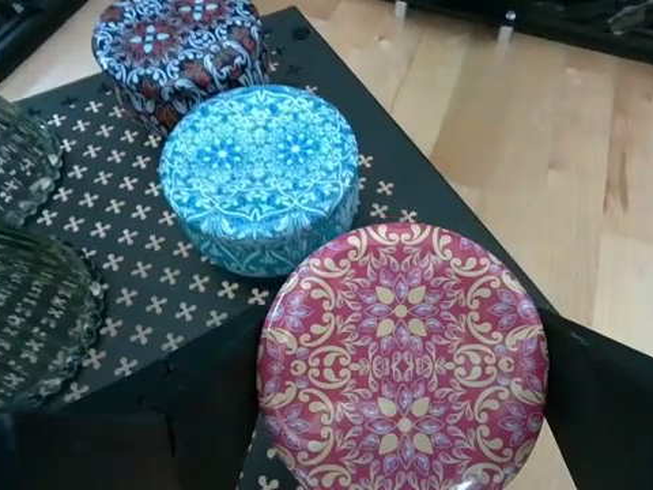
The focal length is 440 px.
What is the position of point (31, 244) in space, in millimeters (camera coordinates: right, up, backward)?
(-92, 0, -143)

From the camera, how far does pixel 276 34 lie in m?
0.225

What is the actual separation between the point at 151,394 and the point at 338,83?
0.176m

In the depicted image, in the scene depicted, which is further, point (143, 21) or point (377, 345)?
point (143, 21)

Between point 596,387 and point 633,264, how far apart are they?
0.288 meters

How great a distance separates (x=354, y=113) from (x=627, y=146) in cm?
29.0

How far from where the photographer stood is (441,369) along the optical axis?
9.0 cm

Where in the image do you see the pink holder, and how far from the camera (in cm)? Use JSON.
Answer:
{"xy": [403, 357], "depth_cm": 9.1}

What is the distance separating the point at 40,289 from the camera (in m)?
0.139

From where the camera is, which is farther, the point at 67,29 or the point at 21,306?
the point at 67,29

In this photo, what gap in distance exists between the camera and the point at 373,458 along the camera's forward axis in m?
0.086

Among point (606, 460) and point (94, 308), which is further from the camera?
point (94, 308)

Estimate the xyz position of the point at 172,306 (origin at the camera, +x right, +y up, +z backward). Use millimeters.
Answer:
(-54, -22, -158)

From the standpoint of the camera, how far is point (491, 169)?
348 mm

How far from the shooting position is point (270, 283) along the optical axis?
16.1 centimetres

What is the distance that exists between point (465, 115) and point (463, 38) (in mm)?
103

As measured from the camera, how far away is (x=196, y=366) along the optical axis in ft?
0.238

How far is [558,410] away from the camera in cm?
8.7

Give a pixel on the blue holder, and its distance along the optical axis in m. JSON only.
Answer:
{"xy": [260, 174], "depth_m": 0.137}
